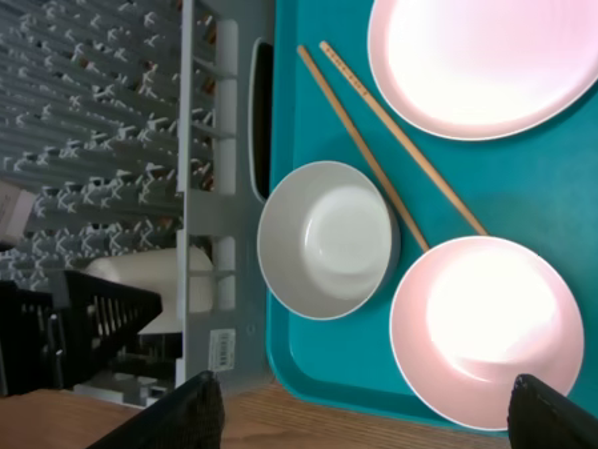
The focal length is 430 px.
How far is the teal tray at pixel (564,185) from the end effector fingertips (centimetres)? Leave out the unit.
25.5
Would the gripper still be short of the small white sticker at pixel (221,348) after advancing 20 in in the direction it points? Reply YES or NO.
NO.
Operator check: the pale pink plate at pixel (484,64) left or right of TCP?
right
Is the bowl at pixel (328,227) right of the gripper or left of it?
left
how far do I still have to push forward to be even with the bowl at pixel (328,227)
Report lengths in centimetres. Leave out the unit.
27.3
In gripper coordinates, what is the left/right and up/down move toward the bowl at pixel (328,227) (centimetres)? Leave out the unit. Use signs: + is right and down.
[-3.3, 7.6]
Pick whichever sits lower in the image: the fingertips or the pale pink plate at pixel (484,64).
The fingertips.
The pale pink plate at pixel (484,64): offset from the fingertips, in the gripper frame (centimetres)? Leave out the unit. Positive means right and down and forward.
[8.8, -5.5, 27.5]
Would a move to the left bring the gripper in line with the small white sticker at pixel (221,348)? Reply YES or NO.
YES.
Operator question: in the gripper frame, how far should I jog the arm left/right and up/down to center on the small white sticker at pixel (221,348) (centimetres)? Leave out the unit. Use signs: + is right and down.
[-11.4, 15.0]
